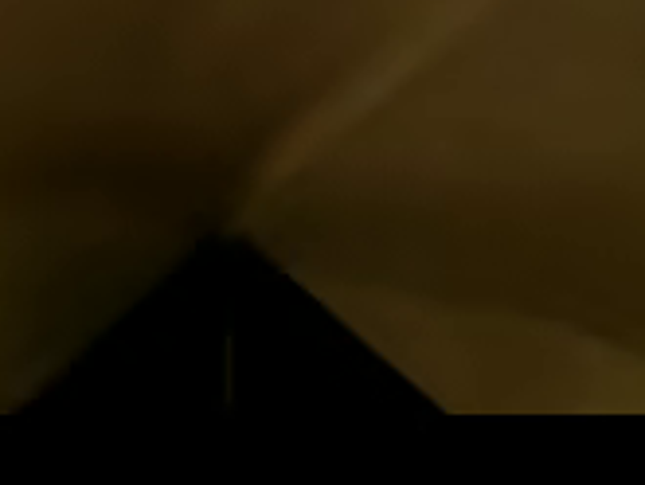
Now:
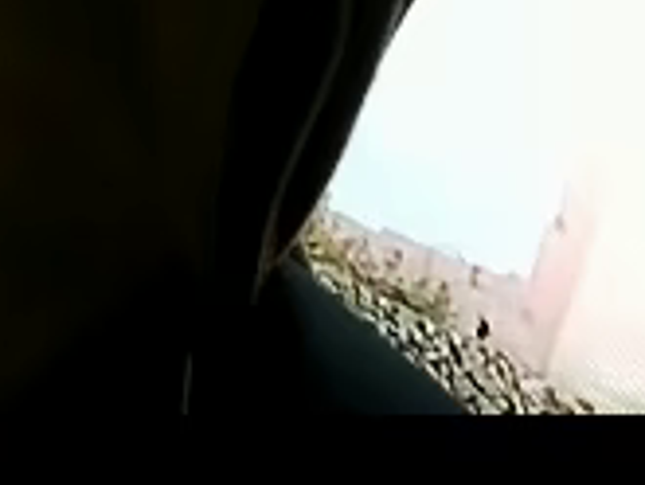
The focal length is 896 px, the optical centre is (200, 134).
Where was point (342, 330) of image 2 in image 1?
on the gripper
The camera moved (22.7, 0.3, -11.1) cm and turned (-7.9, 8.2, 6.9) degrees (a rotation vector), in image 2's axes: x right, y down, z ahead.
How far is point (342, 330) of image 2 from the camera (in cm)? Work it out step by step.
Same point in image 1: it moves with the camera, so can't triangulate
Depth by eye ~ 12.7 cm
